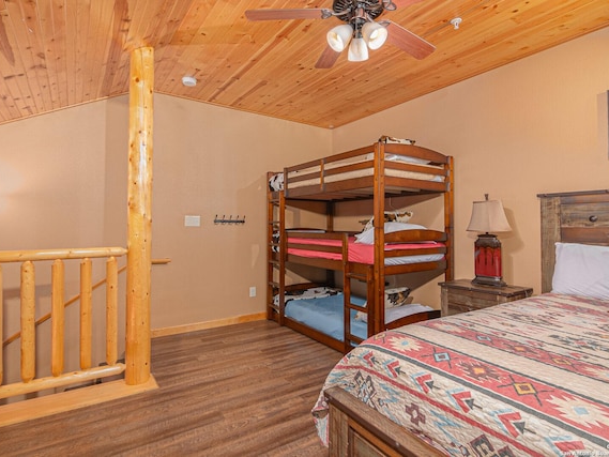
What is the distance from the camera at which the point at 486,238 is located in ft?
8.92

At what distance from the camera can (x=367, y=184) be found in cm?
272

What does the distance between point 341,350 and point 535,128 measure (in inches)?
98.7

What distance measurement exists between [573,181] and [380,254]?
5.07 feet

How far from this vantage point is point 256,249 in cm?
419

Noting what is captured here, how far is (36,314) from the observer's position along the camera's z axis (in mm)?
3227

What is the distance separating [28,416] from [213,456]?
4.09 ft

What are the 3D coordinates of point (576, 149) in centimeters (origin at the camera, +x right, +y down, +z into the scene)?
(205, -60, 246)

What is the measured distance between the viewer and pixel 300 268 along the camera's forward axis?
4.49 m

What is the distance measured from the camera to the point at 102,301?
3.44m

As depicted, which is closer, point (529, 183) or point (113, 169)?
point (529, 183)

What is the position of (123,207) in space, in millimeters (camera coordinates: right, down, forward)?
(-1883, -223, 3478)

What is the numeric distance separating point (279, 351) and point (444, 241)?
1900mm

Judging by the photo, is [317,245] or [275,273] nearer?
[317,245]

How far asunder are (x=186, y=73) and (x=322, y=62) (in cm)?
157

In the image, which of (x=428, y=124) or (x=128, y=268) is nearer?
(x=128, y=268)

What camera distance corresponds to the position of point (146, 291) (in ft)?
7.91

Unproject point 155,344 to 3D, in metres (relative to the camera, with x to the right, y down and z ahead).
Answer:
(-1.48, 1.15, 3.31)

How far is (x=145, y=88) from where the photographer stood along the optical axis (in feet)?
7.95

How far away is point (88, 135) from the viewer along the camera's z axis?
11.1 ft

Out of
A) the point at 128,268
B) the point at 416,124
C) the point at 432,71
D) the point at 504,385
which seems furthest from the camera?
the point at 416,124

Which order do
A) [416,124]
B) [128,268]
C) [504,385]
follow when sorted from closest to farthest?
[504,385] → [128,268] → [416,124]

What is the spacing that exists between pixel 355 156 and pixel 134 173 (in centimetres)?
176
